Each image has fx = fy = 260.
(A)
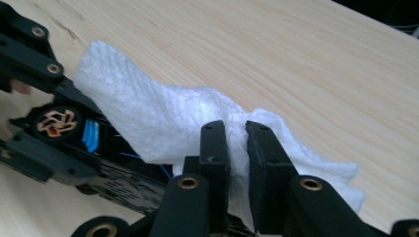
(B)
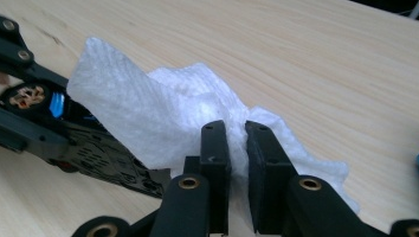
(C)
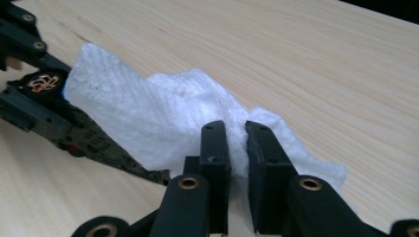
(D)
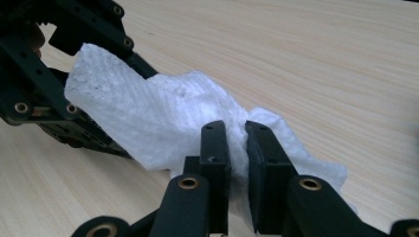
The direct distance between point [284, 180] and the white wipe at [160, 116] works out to 51 mm.
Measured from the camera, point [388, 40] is 290 mm away.
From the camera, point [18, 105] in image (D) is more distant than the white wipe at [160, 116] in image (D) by 21 mm.
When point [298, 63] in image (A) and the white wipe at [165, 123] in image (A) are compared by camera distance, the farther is point [298, 63] in image (A).
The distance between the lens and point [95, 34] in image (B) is 300 mm.
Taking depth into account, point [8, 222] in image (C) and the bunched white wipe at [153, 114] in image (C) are 141 mm apart.
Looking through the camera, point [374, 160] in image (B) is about 193 mm away.
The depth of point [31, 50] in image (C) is 163 mm.
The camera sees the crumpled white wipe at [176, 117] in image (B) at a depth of 105 mm.
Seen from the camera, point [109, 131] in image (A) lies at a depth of 128 mm.
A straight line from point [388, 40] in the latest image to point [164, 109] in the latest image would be 301 mm long.
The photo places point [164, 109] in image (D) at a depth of 101 mm.
